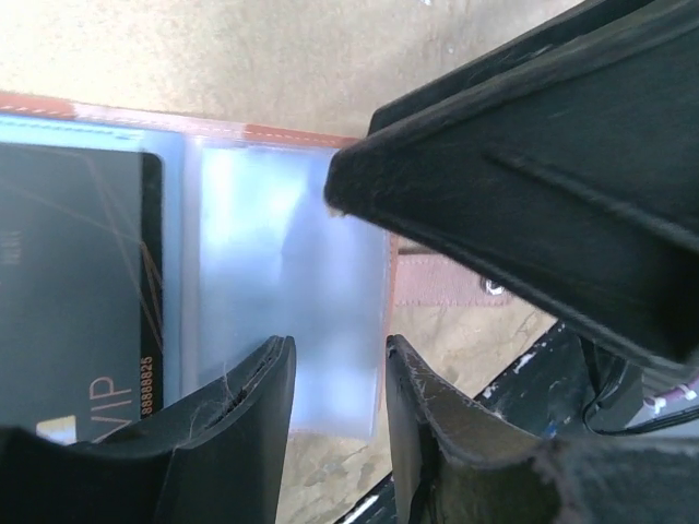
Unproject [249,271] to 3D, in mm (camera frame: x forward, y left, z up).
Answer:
(152, 32, -3)

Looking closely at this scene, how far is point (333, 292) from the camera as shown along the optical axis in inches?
6.61

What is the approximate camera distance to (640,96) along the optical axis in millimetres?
75

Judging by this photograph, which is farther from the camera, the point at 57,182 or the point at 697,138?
the point at 57,182

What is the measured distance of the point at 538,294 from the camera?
8.9 centimetres

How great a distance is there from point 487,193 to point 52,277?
10.2 centimetres

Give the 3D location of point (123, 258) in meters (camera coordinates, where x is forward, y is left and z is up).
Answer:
(0.122, 0.058, 0.001)

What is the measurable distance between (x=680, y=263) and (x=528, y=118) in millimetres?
38

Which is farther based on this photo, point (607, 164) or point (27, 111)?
point (27, 111)

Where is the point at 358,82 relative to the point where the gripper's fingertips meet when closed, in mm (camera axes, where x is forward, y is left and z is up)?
(10, -7, 87)

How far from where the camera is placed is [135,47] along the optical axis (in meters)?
0.122

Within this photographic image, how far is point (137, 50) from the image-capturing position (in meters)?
0.122

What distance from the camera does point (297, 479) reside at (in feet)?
0.611

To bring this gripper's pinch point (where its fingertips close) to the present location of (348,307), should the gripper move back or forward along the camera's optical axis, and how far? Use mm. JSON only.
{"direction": "forward", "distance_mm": 24}

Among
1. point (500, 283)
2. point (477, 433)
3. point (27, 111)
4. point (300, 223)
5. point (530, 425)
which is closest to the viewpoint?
point (477, 433)

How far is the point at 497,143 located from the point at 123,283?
9.8 cm

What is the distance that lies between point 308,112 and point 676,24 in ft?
0.344

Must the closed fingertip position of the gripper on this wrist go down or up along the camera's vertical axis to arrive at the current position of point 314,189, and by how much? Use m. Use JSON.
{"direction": "up", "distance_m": 0.051}

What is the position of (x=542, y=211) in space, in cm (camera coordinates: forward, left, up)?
(8.7, -3.6, 1.0)

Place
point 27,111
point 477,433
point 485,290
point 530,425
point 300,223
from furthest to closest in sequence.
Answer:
point 530,425 > point 485,290 > point 300,223 > point 27,111 > point 477,433

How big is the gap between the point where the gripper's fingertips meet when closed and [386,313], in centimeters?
3.9

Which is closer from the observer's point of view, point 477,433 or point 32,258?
point 477,433

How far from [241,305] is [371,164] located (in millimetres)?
77

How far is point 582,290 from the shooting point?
0.088 m

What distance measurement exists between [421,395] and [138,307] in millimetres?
81

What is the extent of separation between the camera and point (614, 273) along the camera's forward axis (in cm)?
8.7

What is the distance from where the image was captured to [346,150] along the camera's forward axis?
0.098 meters
